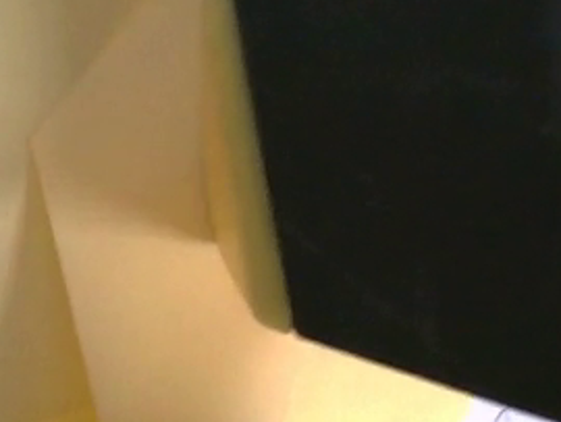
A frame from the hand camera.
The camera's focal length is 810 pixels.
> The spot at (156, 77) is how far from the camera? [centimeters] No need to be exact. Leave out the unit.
13
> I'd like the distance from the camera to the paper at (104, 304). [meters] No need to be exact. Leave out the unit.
0.12
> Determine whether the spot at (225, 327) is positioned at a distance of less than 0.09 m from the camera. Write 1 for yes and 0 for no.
0
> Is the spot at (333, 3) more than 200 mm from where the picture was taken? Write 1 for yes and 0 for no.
0
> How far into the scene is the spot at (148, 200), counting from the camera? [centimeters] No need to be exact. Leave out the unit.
12
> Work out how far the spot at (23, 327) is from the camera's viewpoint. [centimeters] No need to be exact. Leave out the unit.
11
